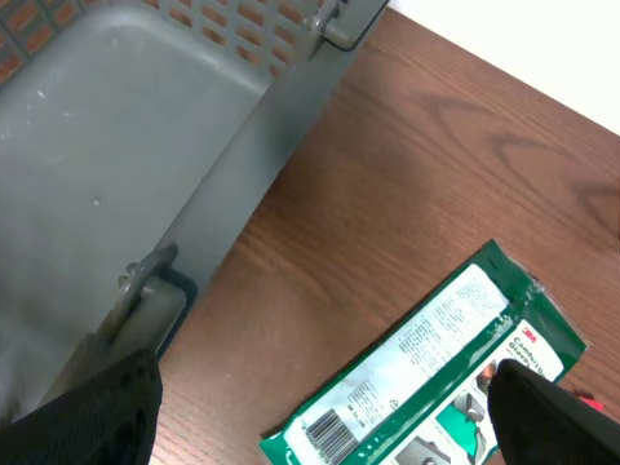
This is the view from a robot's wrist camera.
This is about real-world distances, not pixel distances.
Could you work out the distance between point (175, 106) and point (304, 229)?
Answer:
approx. 6.6 inches
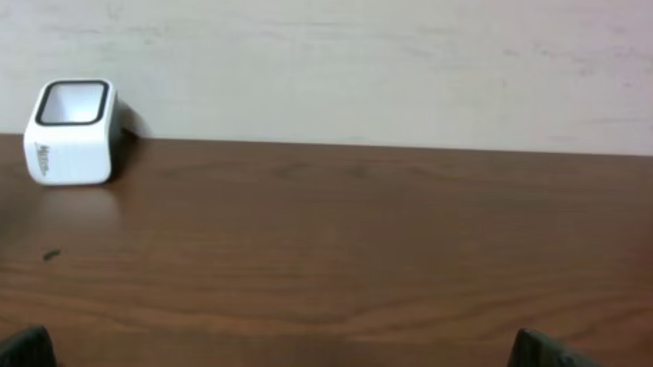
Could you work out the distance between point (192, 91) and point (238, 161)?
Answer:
approx. 4.6 inches
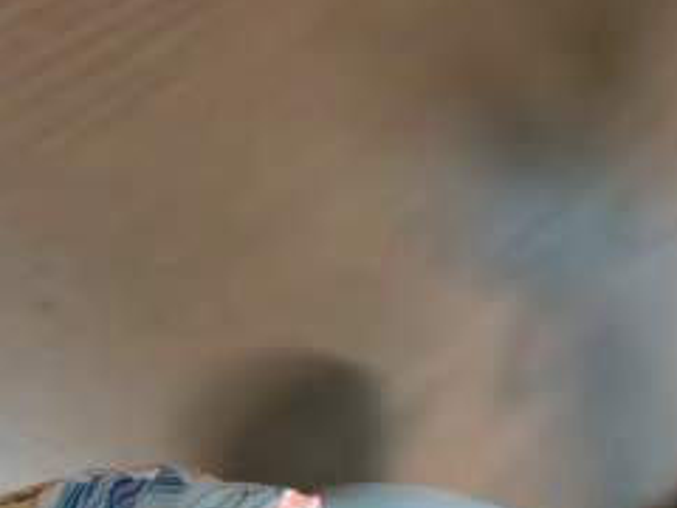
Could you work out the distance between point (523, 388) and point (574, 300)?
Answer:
approx. 1.8 inches
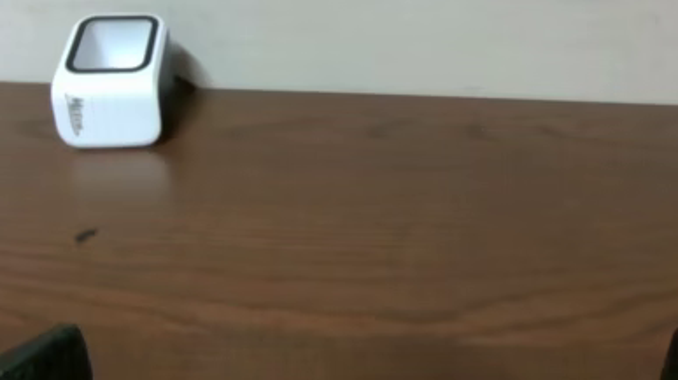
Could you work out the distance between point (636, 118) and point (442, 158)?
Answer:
approx. 9.1 inches
